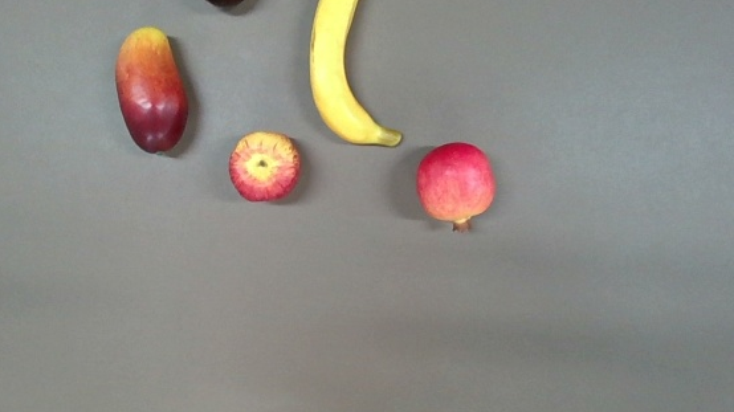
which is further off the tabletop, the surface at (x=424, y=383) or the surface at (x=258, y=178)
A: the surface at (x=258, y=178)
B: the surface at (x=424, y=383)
A
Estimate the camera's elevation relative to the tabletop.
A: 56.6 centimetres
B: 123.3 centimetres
A
